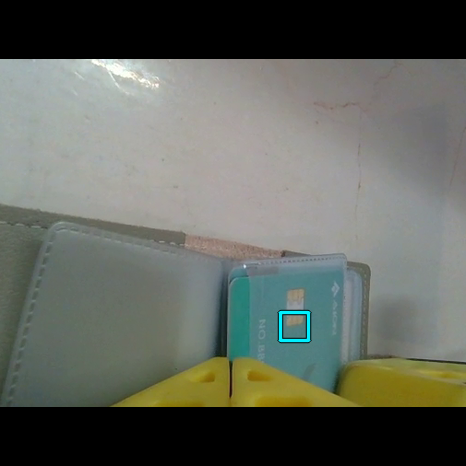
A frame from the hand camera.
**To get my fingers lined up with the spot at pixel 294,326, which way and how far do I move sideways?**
2.0 centimeters right.

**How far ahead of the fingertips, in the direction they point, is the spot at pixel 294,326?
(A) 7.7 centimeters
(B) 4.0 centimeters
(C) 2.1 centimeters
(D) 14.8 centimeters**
(C)

